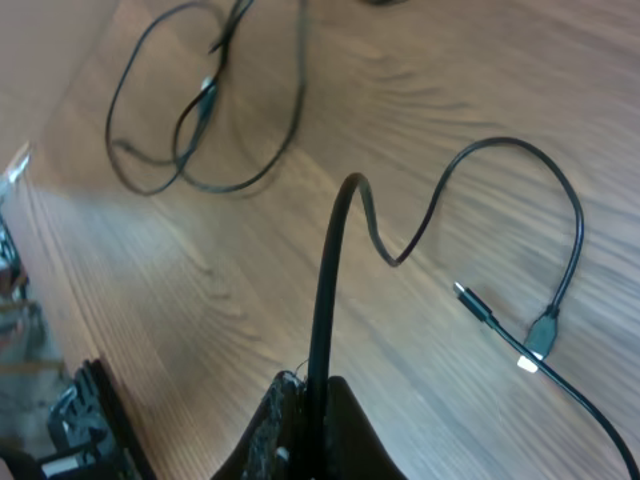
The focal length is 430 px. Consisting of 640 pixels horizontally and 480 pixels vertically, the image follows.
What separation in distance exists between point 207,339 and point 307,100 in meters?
0.27

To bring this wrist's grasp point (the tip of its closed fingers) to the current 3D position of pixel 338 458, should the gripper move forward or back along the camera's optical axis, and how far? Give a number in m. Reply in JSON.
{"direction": "back", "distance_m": 0.035}

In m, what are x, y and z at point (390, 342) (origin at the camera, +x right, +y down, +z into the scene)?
(0.058, 0.085, 0.359)

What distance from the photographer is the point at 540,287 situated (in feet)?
1.02

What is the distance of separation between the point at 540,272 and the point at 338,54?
0.28 metres

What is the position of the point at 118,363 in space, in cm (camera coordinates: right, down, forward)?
(-24.8, 15.1, 53.1)

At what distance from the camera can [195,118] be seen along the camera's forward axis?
53.1 centimetres

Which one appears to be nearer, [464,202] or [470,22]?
[464,202]

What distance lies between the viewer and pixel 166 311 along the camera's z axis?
19.75 inches

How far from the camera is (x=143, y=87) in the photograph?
599 mm

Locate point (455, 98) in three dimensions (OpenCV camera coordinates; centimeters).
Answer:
(11.5, -12.1, 36.5)

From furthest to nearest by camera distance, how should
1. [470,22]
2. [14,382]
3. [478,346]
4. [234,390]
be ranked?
1. [14,382]
2. [234,390]
3. [470,22]
4. [478,346]

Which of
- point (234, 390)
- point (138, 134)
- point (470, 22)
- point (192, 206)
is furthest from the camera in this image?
point (138, 134)

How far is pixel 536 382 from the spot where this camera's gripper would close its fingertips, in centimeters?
26.4

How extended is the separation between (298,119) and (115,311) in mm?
336

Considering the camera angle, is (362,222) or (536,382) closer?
(536,382)

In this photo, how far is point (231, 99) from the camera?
1.653ft

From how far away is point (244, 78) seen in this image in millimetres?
498

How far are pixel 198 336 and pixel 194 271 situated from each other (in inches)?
2.87

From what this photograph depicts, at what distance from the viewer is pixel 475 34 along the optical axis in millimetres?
366

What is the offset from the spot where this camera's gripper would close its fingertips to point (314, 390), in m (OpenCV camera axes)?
(-0.001, -0.006, -0.012)

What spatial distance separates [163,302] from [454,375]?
0.34m

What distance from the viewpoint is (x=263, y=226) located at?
1.470 feet

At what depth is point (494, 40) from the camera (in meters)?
0.36

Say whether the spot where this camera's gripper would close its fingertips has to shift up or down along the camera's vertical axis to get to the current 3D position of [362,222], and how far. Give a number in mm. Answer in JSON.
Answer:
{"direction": "up", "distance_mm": 51}

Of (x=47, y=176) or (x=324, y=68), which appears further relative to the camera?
(x=47, y=176)

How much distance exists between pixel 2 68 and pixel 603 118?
30.53 inches
